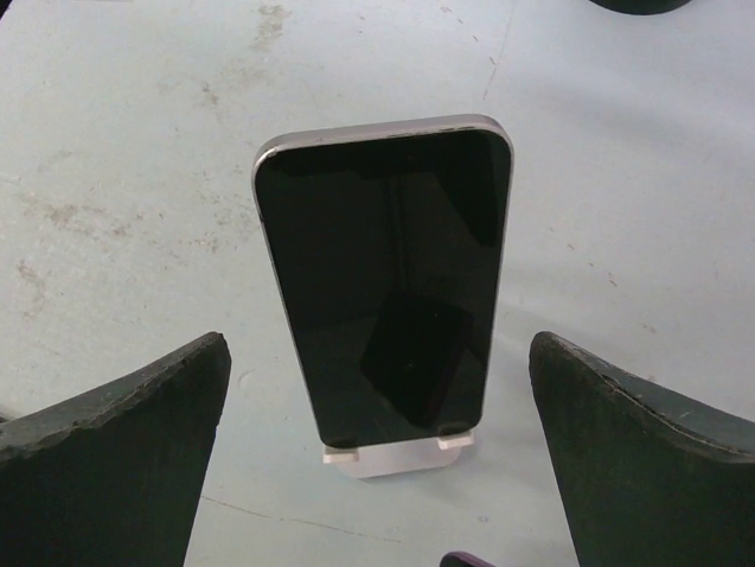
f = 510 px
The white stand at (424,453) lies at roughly 264 mm from the camera.
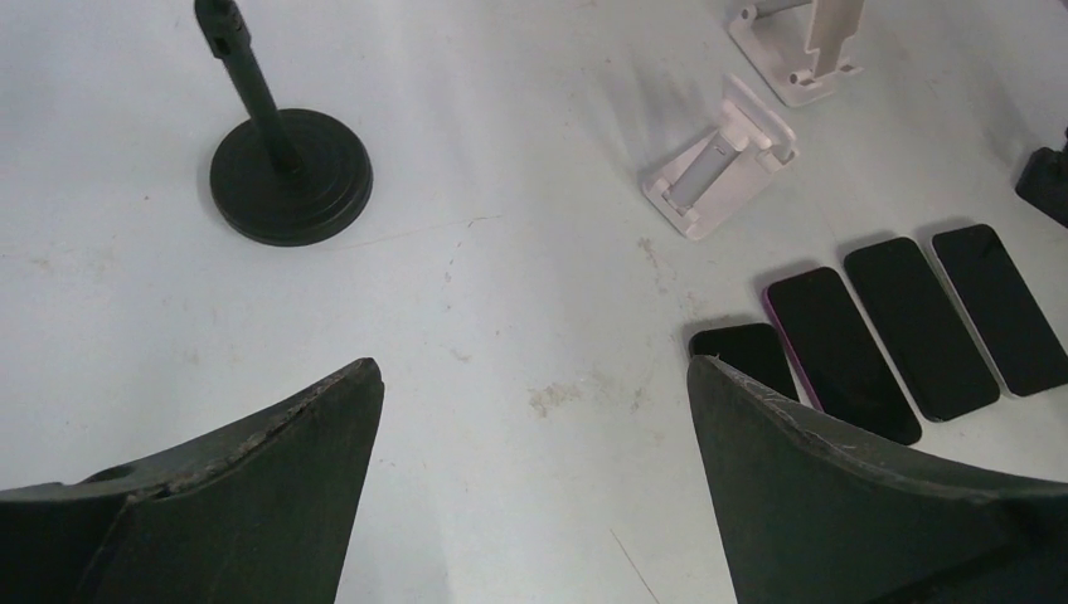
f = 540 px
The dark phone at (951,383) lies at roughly 416 mm from the camera.
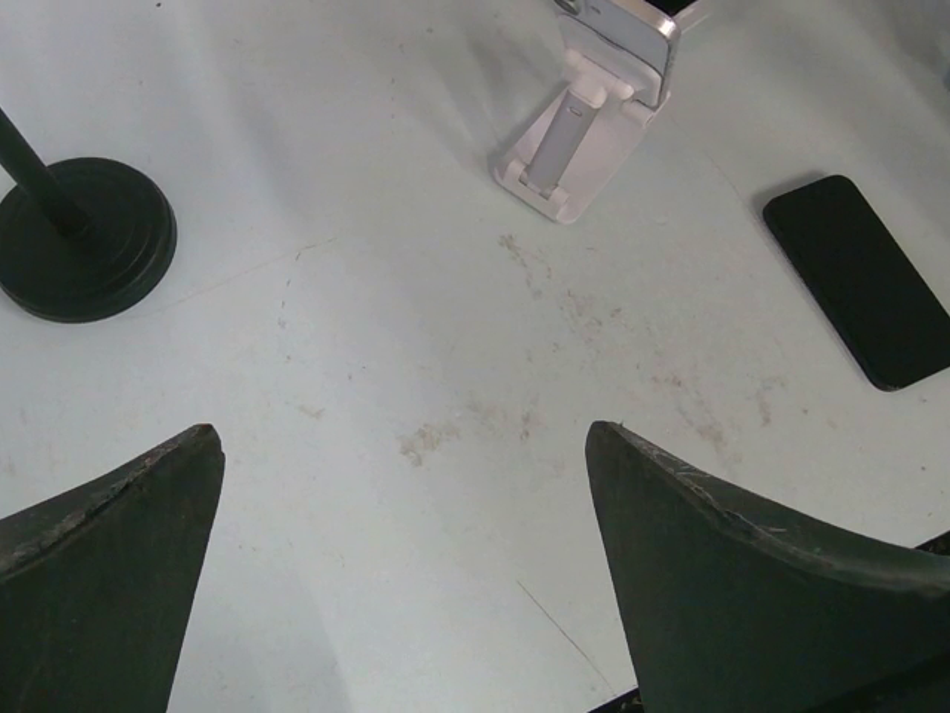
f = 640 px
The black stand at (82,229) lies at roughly 389 mm from the camera.
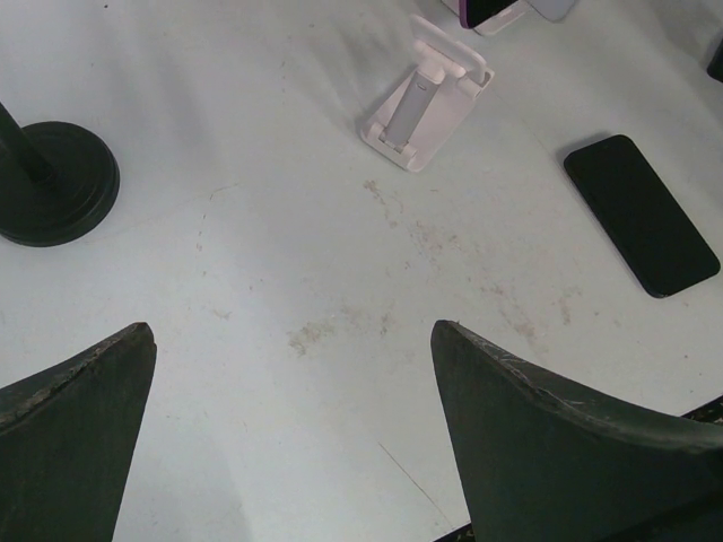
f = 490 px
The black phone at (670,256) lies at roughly 408 mm from the camera.
